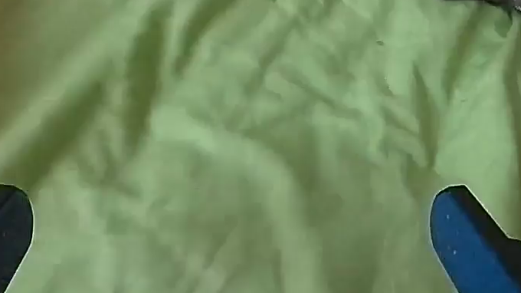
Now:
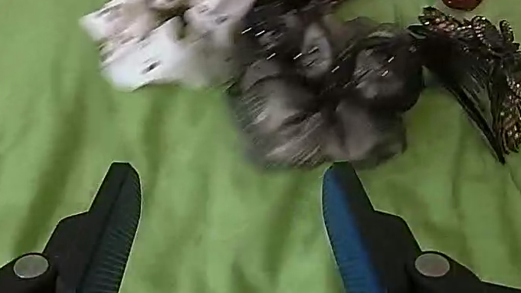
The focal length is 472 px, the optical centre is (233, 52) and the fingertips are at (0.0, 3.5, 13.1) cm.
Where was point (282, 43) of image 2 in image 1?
out of view
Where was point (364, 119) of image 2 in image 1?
out of view
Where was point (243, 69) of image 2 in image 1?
out of view
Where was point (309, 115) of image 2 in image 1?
out of view
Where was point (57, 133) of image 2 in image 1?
out of view
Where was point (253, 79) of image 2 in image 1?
out of view
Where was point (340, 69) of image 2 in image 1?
out of view
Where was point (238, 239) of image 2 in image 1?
[420, 47]
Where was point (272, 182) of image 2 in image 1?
[452, 10]
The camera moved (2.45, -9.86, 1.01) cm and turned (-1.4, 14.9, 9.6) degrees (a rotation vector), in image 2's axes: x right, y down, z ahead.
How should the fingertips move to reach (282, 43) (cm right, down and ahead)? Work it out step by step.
Same point in image 1: out of view, so can't triangulate
Depth ≈ 21.7 cm
Right of the camera = (x - centre x) · depth / focal length = (282 - 233) · 21.7 / 472 = 2.3 cm
Down from the camera = (y - centre y) · depth / focal length = (43 - 52) · 21.7 / 472 = -0.4 cm
Offset = (right, down, depth) - fingertips = (2.3, -0.4, 21.7) - (0.0, 3.5, 13.1) = (2.3, -3.9, 8.6) cm
Is that point where the fingertips would close? no
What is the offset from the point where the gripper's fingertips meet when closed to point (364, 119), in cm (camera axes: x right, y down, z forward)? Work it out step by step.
Same point in image 1: out of view, so can't triangulate
Depth ≈ 20.3 cm
Right of the camera ≈ 5.8 cm
Down from the camera ≈ 3.0 cm
Offset = (right, down, depth) - fingertips = (5.8, 3.0, 20.3) - (0.0, 3.5, 13.1) = (5.8, -0.5, 7.2) cm
Is that point where the fingertips would close? no
